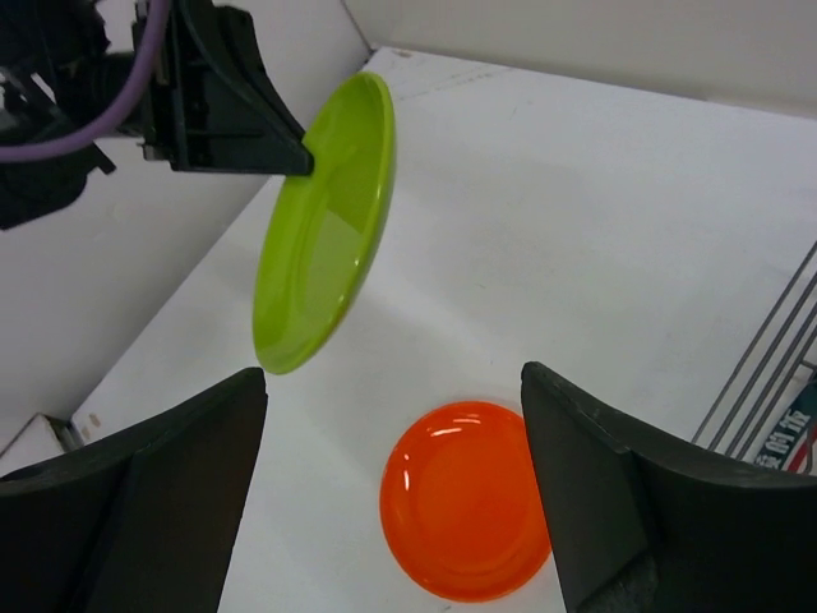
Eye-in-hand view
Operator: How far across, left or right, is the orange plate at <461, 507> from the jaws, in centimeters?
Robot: Right 4.6 centimeters
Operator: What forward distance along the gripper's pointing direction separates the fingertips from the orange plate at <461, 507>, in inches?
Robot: 2.2 inches
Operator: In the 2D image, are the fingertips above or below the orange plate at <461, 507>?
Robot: Above
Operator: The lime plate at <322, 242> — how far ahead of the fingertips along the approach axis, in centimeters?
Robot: 12.4 centimeters
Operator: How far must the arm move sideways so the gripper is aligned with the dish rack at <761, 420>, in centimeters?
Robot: Right 25.2 centimeters
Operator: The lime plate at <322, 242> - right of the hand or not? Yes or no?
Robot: No
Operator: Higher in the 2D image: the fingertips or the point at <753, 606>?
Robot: The fingertips
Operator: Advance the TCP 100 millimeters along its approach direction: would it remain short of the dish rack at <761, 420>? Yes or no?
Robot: No
